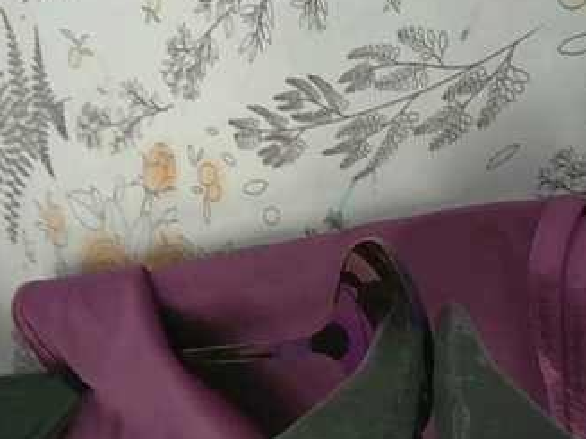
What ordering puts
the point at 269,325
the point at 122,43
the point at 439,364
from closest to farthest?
1. the point at 439,364
2. the point at 269,325
3. the point at 122,43

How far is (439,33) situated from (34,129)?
203mm

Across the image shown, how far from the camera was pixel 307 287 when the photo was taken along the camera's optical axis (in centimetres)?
22.8

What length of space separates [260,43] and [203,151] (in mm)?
44

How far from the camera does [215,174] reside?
0.877 ft

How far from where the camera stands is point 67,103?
1.071 ft

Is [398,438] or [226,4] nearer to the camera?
[398,438]

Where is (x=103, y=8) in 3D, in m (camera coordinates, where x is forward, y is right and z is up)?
(0.305, -0.068, 0.078)

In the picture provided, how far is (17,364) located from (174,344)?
12.8 cm

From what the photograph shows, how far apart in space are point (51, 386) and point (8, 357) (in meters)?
0.072

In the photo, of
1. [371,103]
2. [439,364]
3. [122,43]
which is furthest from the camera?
[122,43]

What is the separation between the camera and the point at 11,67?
1.157 feet

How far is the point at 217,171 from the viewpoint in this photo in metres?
0.267

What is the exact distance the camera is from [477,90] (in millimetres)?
195

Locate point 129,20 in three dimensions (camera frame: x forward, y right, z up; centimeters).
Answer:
(29.4, -5.7, 7.2)

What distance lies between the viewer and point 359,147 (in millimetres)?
223

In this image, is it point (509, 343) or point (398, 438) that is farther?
point (509, 343)

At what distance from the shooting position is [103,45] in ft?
1.006

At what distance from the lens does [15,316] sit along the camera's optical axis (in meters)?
0.327

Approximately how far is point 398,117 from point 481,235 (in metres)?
0.048

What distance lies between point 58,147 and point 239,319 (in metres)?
0.127

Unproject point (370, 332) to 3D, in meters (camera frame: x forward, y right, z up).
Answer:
(0.206, 0.021, -0.030)
